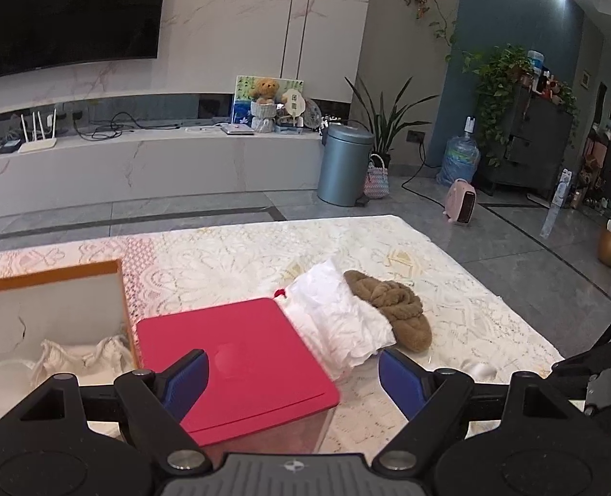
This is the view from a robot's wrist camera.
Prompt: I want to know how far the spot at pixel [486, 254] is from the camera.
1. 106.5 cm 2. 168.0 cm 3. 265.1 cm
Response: 2. 168.0 cm

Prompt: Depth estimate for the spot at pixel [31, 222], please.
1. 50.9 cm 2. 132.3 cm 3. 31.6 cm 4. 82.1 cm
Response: 2. 132.3 cm

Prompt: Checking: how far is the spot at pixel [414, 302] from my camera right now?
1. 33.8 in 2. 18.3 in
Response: 2. 18.3 in

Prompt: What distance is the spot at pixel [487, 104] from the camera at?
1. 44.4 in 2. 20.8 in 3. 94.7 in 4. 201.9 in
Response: 3. 94.7 in

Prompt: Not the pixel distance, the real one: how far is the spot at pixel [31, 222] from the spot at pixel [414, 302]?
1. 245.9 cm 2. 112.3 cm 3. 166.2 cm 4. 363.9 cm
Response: 3. 166.2 cm

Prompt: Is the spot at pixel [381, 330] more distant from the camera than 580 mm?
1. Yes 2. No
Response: 2. No

